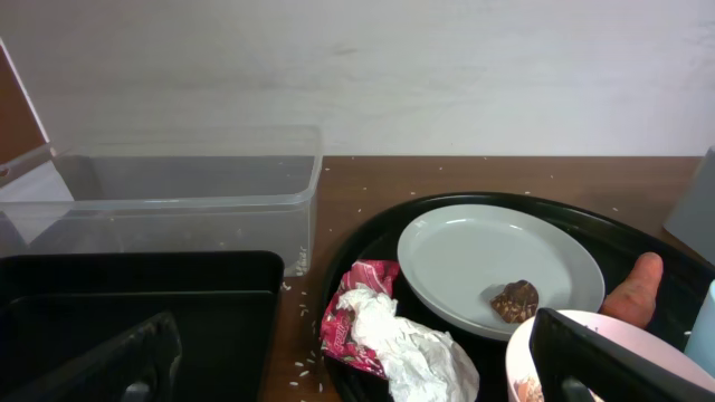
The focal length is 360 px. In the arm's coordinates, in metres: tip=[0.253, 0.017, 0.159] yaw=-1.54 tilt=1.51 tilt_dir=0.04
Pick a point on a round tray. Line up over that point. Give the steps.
Round tray: pixel (358, 374)
Where the gripper would land: below the image
Offset right in the image ≈ -0.001 m
Offset up in the image ≈ 0.097 m
Image right, in the arm's axes = (cos(yaw), sin(yaw)) = (cos(-1.54), sin(-1.54)) = (0.031, -1.000)
Image up, in the arm's axes = (-sin(yaw), cos(yaw)) = (1.000, 0.031)
Move = offset right * image right + offset up * image up = -0.001 * (0.031, -1.000) + 0.097 * (1.000, 0.031) = (0.097, 0.004) m
Goal = tip + move = (0.253, 0.017) + (0.097, 0.004) = (0.350, 0.021) m
Distance to move = sqrt(0.097^2 + 0.004^2) = 0.097 m
Lined up to begin with (within 0.02 m)? 0.097 >= 0.02, so no
